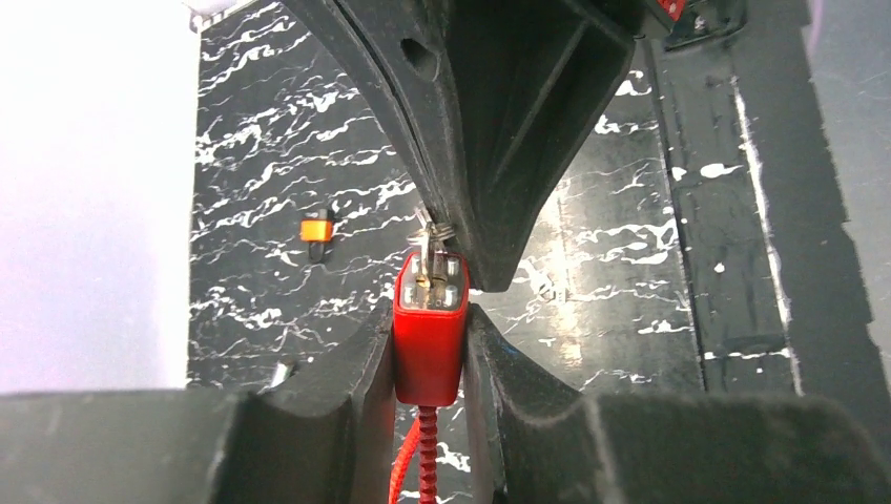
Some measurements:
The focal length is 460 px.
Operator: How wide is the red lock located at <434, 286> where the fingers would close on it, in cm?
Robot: 1.7 centimeters
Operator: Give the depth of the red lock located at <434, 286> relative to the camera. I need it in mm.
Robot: 115 millimeters
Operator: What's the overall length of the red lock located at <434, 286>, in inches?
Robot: 1.6 inches
